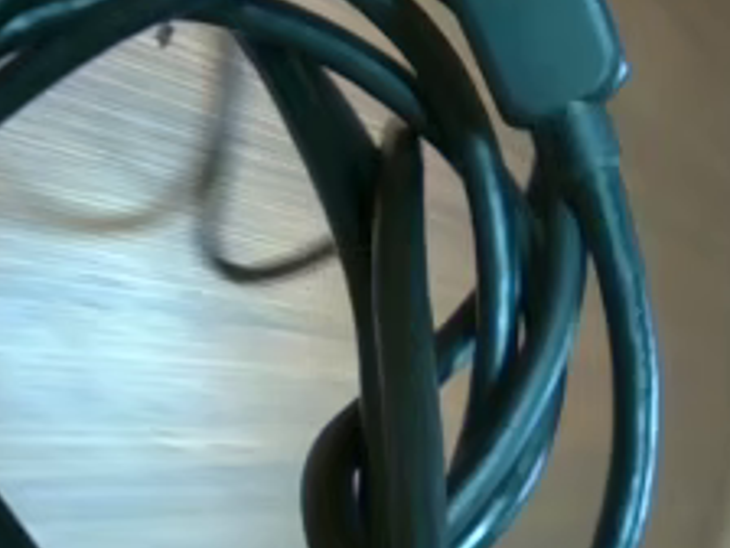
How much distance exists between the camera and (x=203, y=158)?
35.5 centimetres

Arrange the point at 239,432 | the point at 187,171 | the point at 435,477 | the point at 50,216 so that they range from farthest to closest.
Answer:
1. the point at 239,432
2. the point at 187,171
3. the point at 50,216
4. the point at 435,477

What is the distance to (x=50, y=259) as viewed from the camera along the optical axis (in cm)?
31.4

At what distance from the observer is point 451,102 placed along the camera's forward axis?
12.9 cm

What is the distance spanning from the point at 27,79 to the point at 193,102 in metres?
0.218

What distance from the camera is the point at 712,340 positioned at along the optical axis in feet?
2.495

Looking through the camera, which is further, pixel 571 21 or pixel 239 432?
pixel 239 432

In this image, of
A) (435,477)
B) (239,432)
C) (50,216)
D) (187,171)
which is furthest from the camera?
(239,432)

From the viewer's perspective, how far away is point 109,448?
0.342m

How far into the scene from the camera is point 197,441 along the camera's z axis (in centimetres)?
37.2

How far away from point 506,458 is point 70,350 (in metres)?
0.232

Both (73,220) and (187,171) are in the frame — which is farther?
(187,171)

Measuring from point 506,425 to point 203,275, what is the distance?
25.3 centimetres

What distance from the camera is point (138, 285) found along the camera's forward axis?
34.2 centimetres

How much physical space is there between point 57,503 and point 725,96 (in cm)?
53.1

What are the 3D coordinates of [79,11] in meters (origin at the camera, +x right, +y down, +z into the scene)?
(-0.034, -0.031, 0.134)

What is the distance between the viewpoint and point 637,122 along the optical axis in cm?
60.1

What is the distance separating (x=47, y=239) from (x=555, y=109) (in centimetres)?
22.2

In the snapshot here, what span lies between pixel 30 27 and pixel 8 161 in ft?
0.570

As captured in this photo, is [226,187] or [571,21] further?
[226,187]

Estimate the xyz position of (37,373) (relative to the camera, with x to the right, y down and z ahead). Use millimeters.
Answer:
(-97, 30, 317)

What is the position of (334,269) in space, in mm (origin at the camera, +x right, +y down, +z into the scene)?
(-12, -1, 416)

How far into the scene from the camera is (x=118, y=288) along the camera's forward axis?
1.103 feet
